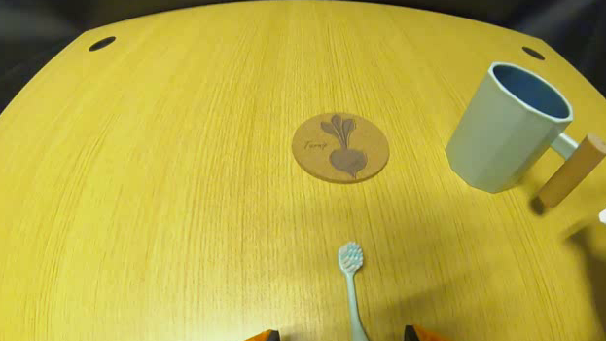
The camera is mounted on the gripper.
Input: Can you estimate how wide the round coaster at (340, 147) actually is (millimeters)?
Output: Looks like 79mm.
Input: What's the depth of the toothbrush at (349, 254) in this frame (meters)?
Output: The camera is 0.191m from the toothbrush at (349, 254).
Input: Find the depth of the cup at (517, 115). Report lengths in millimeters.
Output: Depth: 176mm.
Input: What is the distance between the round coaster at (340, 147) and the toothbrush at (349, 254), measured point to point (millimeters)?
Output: Approximately 105mm.
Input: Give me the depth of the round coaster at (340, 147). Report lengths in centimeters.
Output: Estimated at 24.7cm.
